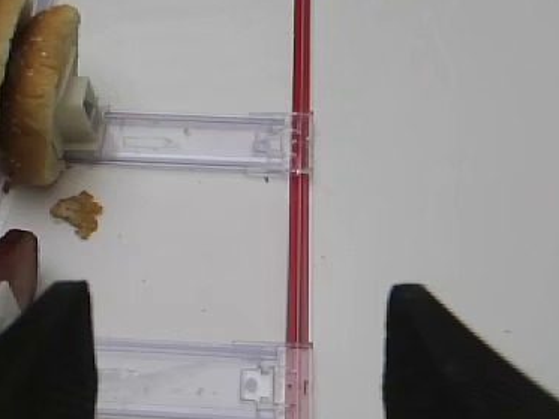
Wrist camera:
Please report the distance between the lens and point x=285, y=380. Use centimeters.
33.7 centimeters.
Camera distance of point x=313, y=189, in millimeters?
386 millimeters.
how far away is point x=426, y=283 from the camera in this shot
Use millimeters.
362 millimeters.
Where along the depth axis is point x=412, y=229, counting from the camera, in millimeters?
377 millimeters.
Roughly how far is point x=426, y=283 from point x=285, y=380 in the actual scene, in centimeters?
8.3 centimeters.
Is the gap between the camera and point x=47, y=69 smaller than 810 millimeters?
Yes.
